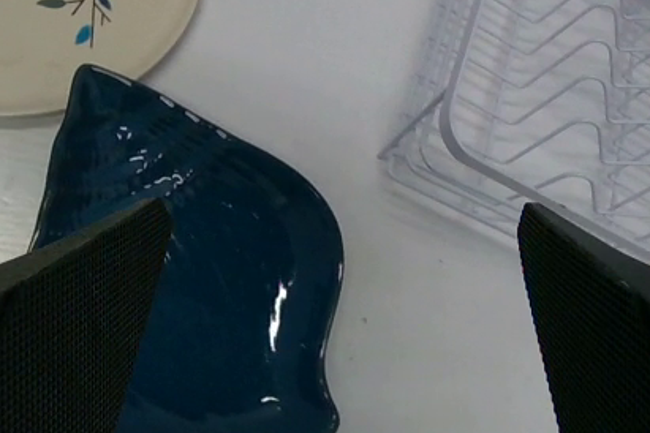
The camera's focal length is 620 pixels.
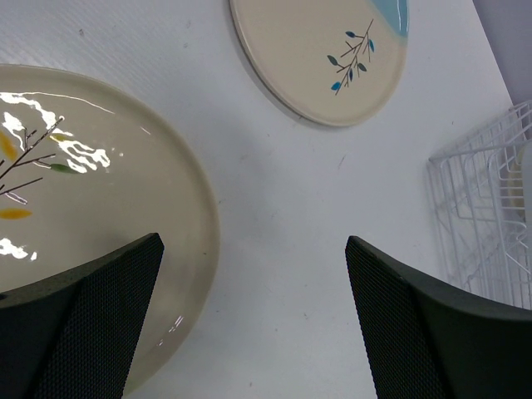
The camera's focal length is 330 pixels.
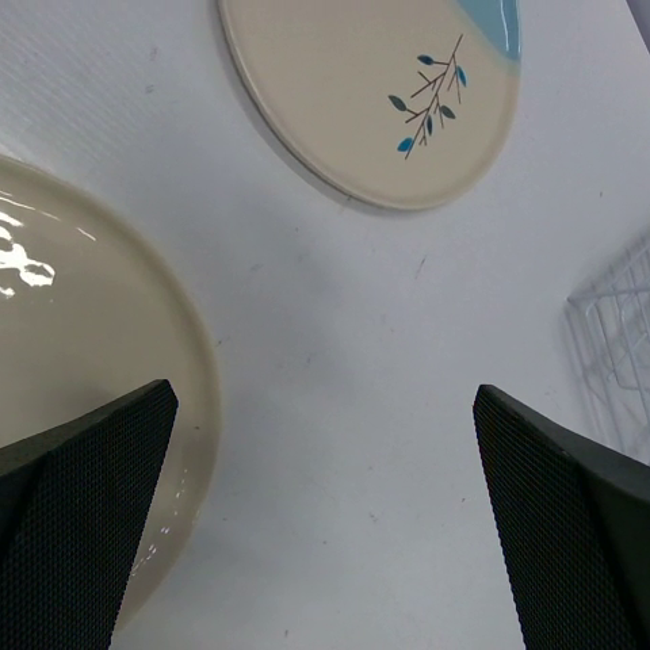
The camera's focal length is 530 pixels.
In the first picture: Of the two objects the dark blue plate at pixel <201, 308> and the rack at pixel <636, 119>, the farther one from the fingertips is the rack.
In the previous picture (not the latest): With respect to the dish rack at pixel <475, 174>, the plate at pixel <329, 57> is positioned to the left in the frame.
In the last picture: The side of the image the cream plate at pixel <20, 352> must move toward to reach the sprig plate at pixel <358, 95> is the right.
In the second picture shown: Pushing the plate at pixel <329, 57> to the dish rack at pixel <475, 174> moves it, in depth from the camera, farther
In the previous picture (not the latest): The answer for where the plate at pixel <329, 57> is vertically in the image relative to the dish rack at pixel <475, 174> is up.
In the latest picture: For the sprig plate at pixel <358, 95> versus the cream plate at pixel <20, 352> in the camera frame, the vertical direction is up.
